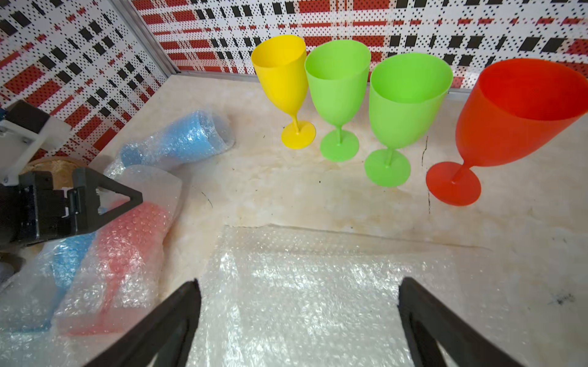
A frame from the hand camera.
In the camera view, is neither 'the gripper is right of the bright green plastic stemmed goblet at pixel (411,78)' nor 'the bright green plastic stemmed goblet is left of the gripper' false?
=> no
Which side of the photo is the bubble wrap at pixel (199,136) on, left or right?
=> left
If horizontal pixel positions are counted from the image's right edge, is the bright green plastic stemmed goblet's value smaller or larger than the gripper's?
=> smaller
